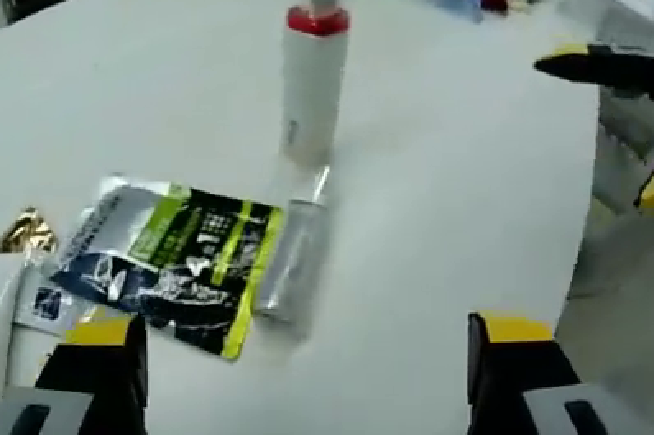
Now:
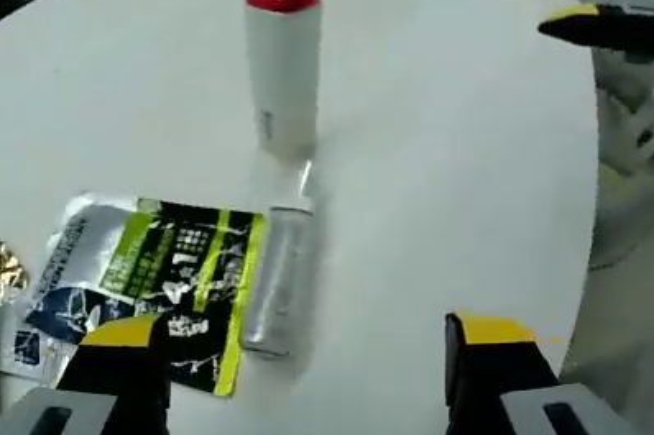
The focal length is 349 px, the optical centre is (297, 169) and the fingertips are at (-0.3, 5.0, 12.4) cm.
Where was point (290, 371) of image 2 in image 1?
[296, 340]
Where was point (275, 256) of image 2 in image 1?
[291, 243]
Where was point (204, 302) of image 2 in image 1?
[221, 277]
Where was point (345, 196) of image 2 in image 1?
[358, 199]
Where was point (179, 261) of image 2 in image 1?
[203, 240]
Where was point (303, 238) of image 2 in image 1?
[315, 231]
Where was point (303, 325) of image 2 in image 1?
[310, 301]
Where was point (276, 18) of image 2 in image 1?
[311, 41]
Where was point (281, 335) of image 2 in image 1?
[291, 308]
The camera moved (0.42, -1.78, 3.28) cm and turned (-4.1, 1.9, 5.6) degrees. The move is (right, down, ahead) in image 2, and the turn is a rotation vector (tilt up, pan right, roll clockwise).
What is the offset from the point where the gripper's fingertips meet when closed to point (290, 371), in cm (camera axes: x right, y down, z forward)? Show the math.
In image 1: (296, 340)
Lens distortion: too large to triangulate
Estimated depth: about 16.3 cm
Right of the camera: about -0.4 cm
Down from the camera: about 10.8 cm
From the fingertips = (right, down, depth) - fingertips = (-0.4, 10.8, 16.3) - (-0.3, 5.0, 12.4) = (-0.1, 5.8, 3.9) cm
Would the fingertips close on that exact spot? no
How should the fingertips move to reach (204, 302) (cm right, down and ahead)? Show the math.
In image 1: (221, 277)
Lens distortion: too large to triangulate
Estimated depth: about 18.4 cm
Right of the camera: about -5.3 cm
Down from the camera: about 7.6 cm
From the fingertips = (right, down, depth) - fingertips = (-5.3, 7.6, 18.4) - (-0.3, 5.0, 12.4) = (-5.0, 2.6, 6.0) cm
Would the fingertips close on that exact spot? no
